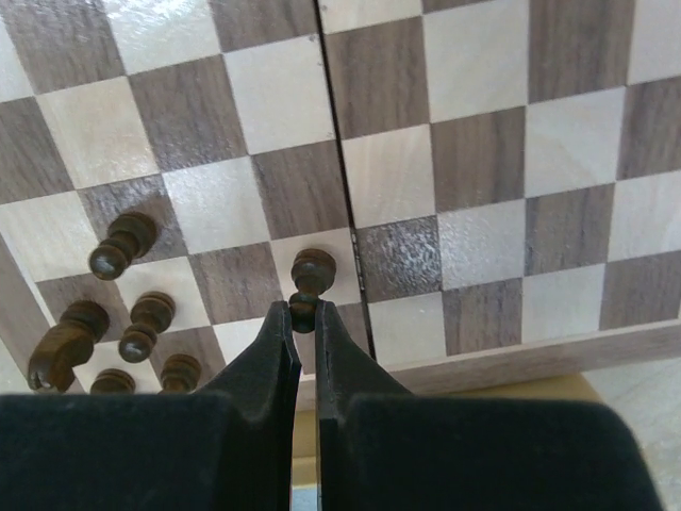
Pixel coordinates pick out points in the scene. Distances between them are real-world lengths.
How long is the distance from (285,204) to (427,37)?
0.066 m

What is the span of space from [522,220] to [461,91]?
1.98 inches

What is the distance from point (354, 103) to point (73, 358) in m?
0.123

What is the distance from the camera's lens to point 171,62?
133 mm

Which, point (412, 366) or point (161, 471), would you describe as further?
point (412, 366)

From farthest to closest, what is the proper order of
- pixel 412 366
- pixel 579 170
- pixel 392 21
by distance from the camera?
pixel 412 366 > pixel 579 170 > pixel 392 21

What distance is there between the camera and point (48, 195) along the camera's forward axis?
0.148 m

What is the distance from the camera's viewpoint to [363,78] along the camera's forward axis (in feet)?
0.455

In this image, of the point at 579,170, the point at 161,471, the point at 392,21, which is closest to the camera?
the point at 161,471

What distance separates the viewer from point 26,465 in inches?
1.15

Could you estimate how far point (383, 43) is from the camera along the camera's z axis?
135 mm

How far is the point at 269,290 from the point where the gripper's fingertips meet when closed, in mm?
25

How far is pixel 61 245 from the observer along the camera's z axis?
156mm

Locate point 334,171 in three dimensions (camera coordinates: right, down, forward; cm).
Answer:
(-0.2, -2.7, 15.1)

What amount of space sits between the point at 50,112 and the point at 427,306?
0.468ft

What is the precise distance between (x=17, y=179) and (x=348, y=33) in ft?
0.381

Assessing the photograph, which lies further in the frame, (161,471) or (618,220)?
(618,220)

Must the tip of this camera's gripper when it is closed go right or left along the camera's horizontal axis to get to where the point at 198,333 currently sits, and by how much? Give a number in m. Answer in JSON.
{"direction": "left", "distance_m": 0.043}

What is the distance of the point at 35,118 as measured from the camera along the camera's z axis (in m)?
0.137

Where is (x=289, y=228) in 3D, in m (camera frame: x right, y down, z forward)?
(-0.018, -0.009, 0.159)

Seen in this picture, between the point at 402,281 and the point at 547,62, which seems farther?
the point at 402,281

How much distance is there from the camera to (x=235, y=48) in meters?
0.133

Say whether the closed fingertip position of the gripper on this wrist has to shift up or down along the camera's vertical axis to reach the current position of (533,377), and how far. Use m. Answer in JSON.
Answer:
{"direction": "down", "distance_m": 0.033}

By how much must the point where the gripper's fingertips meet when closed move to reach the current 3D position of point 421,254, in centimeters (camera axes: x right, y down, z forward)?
(4.0, -1.8, 1.7)

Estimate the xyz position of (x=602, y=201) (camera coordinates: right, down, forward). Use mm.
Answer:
(88, -18, 162)

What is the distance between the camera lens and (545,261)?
0.170 meters

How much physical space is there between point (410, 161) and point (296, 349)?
79 millimetres
